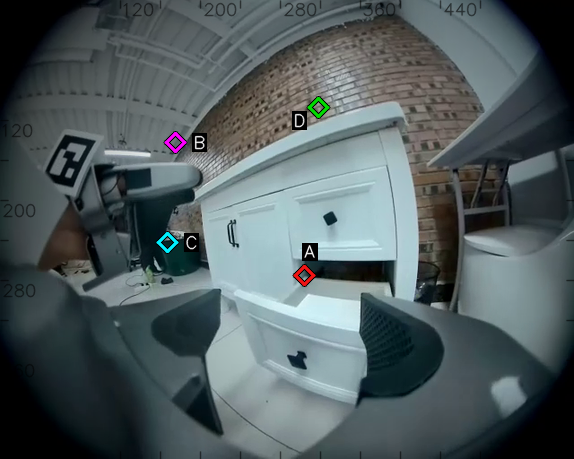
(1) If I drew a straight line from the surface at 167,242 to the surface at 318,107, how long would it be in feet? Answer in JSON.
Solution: {"estimate_ft": 8.4}
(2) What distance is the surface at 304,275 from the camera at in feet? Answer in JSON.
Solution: {"estimate_ft": 1.4}
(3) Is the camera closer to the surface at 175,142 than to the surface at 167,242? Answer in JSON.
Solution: {"estimate": false}
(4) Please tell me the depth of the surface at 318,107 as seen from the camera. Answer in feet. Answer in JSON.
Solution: {"estimate_ft": 2.4}
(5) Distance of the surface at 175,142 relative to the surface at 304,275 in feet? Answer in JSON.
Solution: {"estimate_ft": 13.9}
